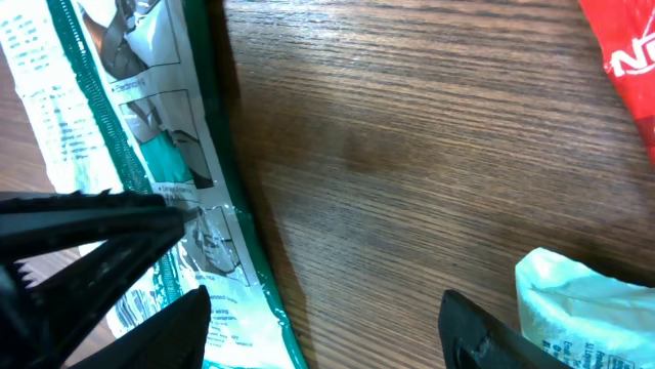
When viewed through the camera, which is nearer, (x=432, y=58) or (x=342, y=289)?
(x=432, y=58)

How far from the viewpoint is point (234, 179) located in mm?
144

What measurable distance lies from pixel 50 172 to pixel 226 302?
0.423 feet

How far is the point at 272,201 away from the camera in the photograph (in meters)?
0.143

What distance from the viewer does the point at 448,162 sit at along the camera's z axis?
106 millimetres

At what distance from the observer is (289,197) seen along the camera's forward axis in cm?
13.8

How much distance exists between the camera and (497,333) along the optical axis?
0.067 m

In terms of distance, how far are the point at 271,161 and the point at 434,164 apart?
0.064m

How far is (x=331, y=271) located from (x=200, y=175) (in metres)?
0.069

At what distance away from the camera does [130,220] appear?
124 mm

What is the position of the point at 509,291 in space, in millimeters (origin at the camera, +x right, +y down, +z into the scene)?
(63, 37, 113)

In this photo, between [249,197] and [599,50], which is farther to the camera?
[249,197]

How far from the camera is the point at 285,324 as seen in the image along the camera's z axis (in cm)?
16.3

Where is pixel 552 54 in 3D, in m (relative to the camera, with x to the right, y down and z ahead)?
(0.060, -0.034, 0.086)

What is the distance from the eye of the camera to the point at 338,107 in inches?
4.56

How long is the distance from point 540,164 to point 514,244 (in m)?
0.028

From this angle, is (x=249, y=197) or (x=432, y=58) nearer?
(x=432, y=58)

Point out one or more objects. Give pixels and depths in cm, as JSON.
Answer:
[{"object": "package", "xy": [154, 154], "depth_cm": 14.6}, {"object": "small green-and-white packet", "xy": [583, 297], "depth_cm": 8.7}, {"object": "red pack", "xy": [624, 56], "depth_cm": 7.5}]
